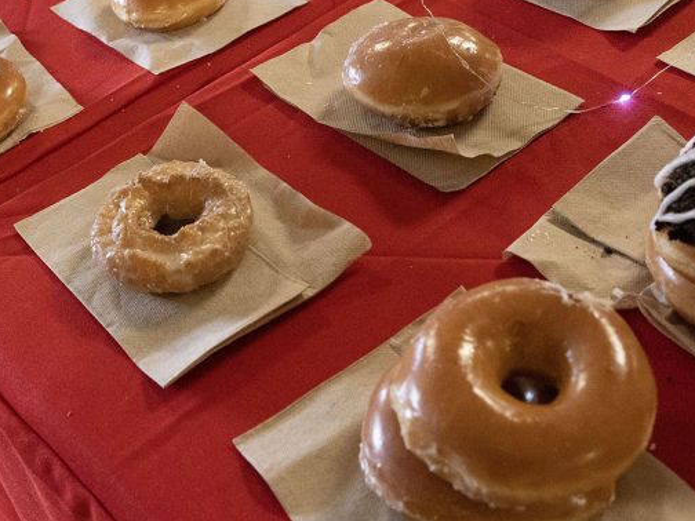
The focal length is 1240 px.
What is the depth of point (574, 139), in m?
0.669
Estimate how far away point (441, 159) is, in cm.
66.9
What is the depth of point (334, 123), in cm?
70.3
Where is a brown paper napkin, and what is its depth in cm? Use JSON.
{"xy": [214, 308], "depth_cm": 61.2}
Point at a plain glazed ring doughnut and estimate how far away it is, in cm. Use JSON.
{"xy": [526, 394], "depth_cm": 51.7}
